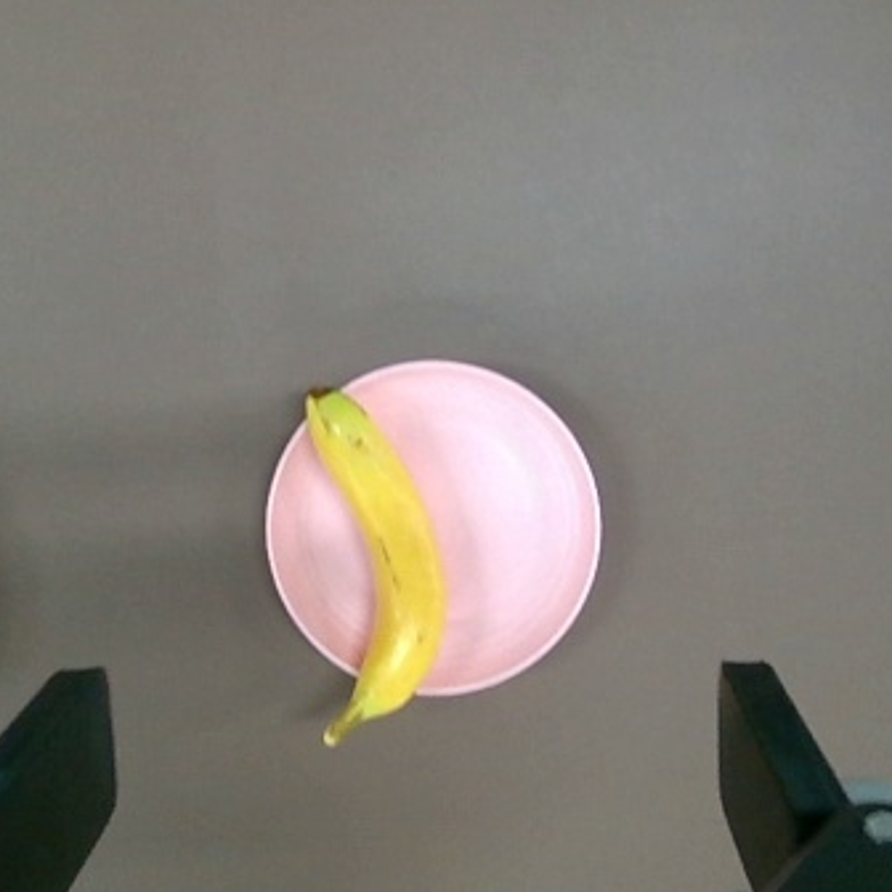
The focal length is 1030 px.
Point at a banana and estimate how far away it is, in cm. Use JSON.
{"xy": [410, 590], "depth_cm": 59.0}
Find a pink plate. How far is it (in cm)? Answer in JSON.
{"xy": [505, 479], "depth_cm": 62.3}
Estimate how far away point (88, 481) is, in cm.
62.8
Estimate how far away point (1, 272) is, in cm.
62.5
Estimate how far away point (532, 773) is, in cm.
63.3
